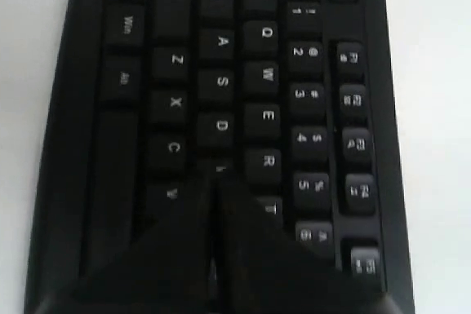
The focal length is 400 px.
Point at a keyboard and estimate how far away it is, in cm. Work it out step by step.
Position in the image: (206, 62)
Edge pixels: (46, 130), (396, 133)
Span in pixels = √((396 − 46)² + (133 − 130)²) = 350 px
Actual span ≈ 14.4 cm
Depth = focal length × actual span / span in pixels = 400 × 14.4 / 350 = 16.5 cm
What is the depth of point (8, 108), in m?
0.176
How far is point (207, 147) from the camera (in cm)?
15.9
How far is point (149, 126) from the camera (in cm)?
16.2
